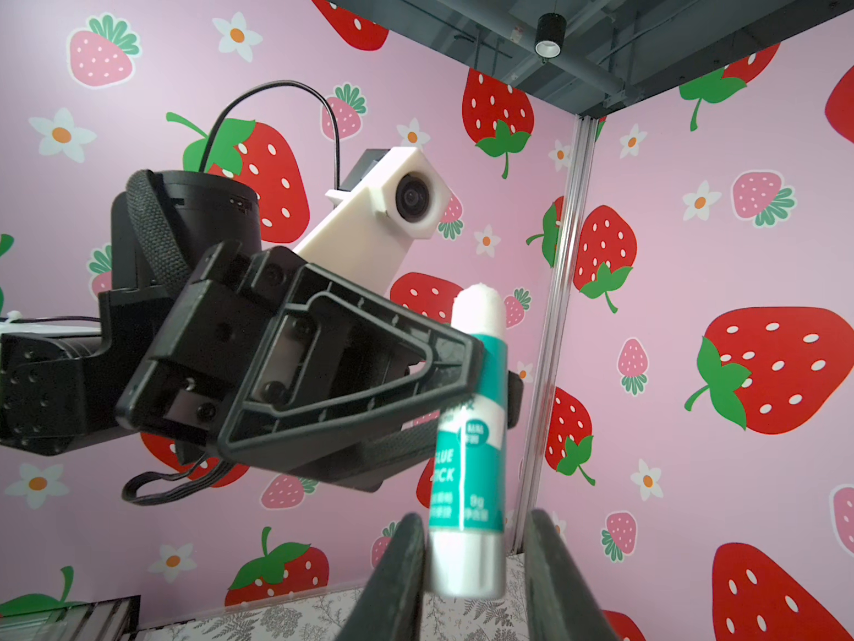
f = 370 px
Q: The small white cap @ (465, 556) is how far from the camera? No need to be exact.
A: about 9 cm
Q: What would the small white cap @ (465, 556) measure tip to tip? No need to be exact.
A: about 2 cm
